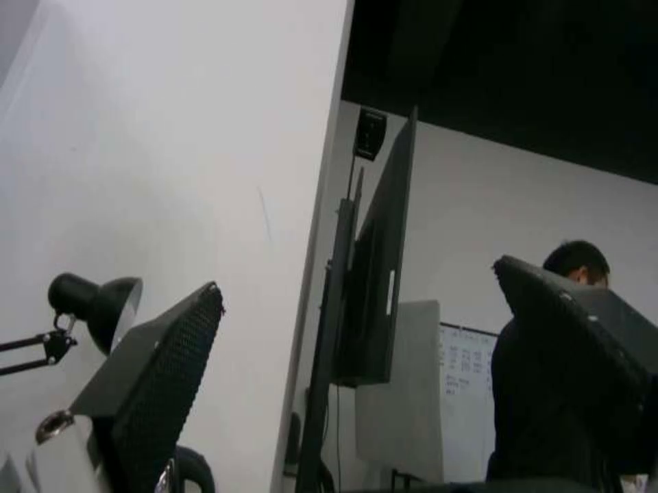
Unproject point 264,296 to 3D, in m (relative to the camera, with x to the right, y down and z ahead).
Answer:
(-0.153, 0.079, 0.798)

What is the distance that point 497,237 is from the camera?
9.361 ft

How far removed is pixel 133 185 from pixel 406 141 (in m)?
0.678

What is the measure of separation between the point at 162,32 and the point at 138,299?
1.893 feet

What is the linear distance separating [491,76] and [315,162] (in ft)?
8.640

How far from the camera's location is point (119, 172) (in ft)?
2.663

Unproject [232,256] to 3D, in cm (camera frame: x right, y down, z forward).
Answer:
(-23.1, 0.7, 80.8)

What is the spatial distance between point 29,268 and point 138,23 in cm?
53.3

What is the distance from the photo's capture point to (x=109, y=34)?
2.867 feet

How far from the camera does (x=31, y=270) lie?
2.449 feet

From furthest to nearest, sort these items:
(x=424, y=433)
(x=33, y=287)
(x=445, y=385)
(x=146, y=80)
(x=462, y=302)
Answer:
1. (x=462, y=302)
2. (x=445, y=385)
3. (x=424, y=433)
4. (x=146, y=80)
5. (x=33, y=287)

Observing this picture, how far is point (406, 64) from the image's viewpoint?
8.736 feet

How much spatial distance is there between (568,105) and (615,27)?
20.75 inches

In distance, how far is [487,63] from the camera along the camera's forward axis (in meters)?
2.809

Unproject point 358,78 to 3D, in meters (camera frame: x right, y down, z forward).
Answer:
(0.255, -1.134, 2.906)

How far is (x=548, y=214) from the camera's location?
2956mm

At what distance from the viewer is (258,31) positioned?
0.931 metres

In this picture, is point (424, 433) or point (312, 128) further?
point (424, 433)

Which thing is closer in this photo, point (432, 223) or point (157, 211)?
point (157, 211)

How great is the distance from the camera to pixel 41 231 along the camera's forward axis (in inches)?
30.07

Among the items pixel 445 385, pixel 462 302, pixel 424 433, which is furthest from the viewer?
pixel 462 302

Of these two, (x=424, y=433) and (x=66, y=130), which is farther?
(x=424, y=433)

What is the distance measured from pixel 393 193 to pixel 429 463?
1.091 metres
